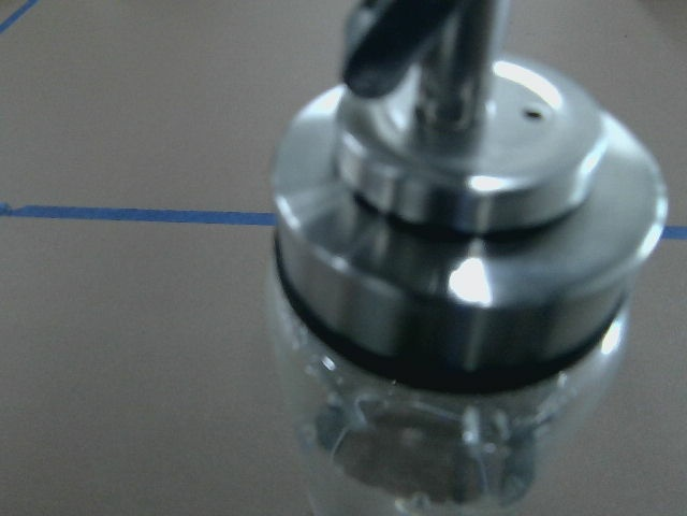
Q1. What's the depth of the spot at pixel (x=71, y=244) in this frame, in centimeters? No need to be exact. Format: JSON
A1. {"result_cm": 28}

Q2. Need the closer of the spot at pixel (x=218, y=310) and the spot at pixel (x=487, y=453) to the camera. Format: JSON
A2. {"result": "spot at pixel (x=487, y=453)"}

Q3. Which is closer to where the photo was taken from, the spot at pixel (x=24, y=43) or the spot at pixel (x=628, y=382)? Format: JSON
A3. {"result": "spot at pixel (x=628, y=382)"}

Q4. What's the depth of the spot at pixel (x=655, y=233) in this frame, in centimeters? No need to be exact. Format: JSON
A4. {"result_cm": 27}

Q5. What's the depth to the spot at pixel (x=380, y=57), in centimeters? No need to be exact. Format: JSON
A5. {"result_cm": 13}

Q6. Measure how far the spot at pixel (x=24, y=43) and the spot at pixel (x=655, y=233) are from each other. I need it in centimeters. No need to be exact. Format: JSON
A6. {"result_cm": 52}

Q7. Distance, the spot at pixel (x=218, y=310) to the spot at pixel (x=487, y=453), in centimeters? No need to be exact. Format: JSON
A7. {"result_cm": 14}

